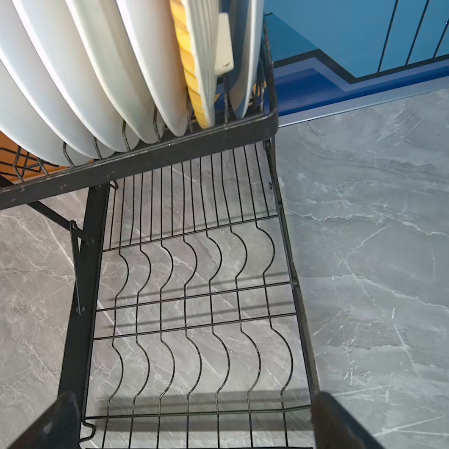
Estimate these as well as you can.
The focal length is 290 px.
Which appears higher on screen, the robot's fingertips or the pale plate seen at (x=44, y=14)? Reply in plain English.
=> In the image, the pale plate seen at (x=44, y=14) appears higher than the robot's fingertips.
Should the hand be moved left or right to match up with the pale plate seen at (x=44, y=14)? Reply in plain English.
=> Should be left.
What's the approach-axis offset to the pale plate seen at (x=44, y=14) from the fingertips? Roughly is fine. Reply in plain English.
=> It's 10 cm.
